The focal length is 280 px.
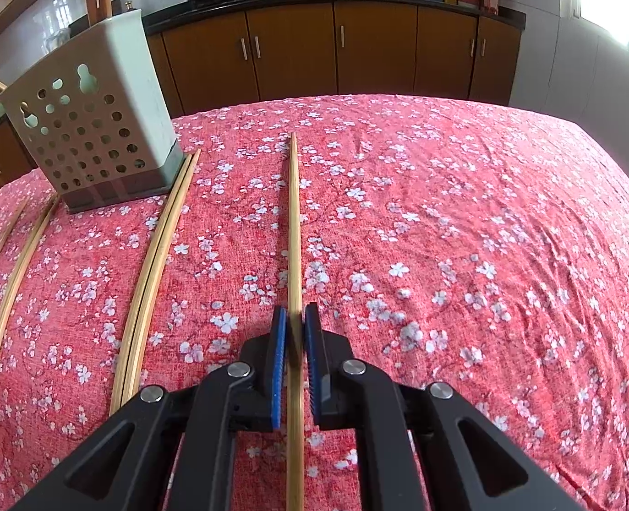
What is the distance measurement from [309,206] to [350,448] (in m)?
0.140

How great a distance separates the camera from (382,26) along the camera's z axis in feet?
3.125

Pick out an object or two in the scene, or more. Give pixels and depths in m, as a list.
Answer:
- perforated utensil holder (90,129): 0.138 m
- red blossom-print cloth (456,231): 0.162 m

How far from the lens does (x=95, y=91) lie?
118mm

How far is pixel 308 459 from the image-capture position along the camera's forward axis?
9.2cm

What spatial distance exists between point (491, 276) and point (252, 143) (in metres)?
0.214

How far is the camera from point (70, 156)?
151 millimetres

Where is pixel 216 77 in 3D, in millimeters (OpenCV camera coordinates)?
(-435, -807, 1039)

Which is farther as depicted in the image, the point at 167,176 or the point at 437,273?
the point at 167,176

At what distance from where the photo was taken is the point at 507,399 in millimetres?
97

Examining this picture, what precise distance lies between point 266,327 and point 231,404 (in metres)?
0.064

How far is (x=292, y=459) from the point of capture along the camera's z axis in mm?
91

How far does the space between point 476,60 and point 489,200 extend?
5.143 ft

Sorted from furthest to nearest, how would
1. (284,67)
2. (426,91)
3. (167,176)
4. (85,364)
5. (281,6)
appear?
(426,91)
(284,67)
(281,6)
(167,176)
(85,364)

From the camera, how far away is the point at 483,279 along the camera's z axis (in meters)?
0.139

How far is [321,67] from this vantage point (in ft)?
3.612

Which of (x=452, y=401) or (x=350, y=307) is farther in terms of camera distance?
(x=350, y=307)

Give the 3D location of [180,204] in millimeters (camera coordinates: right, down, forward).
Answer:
(-94, -35, 182)
